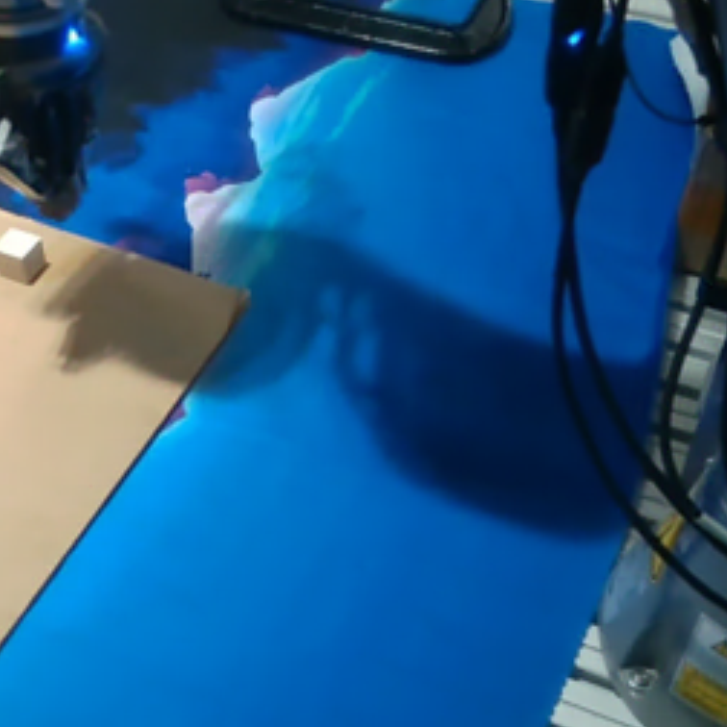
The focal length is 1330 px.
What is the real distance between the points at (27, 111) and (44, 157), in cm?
4.8
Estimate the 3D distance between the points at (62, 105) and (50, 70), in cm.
6.2
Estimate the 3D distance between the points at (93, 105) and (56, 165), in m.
0.056
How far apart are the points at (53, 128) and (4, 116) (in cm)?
3.6
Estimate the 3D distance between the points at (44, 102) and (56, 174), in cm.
6.0
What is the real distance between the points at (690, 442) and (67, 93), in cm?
47.9
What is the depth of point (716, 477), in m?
0.704
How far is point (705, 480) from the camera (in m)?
0.712
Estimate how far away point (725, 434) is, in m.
0.709
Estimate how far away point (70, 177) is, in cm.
98.7
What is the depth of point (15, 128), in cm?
90.4
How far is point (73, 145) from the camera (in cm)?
96.8
